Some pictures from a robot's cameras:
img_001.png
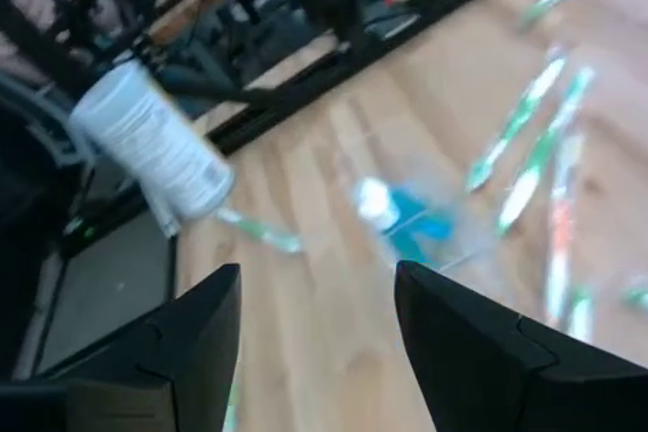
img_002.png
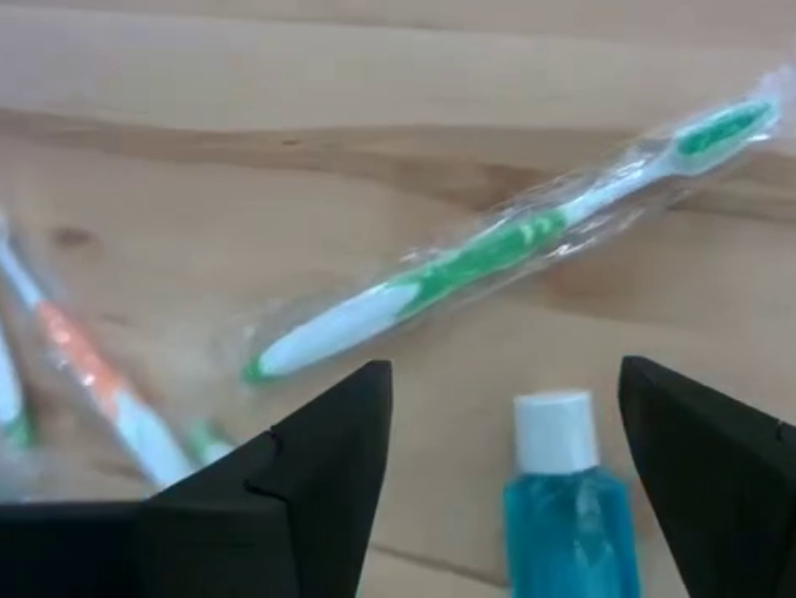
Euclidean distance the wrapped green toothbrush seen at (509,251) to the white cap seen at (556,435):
5.7 cm
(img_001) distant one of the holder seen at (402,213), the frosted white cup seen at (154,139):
the frosted white cup
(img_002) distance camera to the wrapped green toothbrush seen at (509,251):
16.8 cm
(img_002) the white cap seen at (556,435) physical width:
2.2 cm
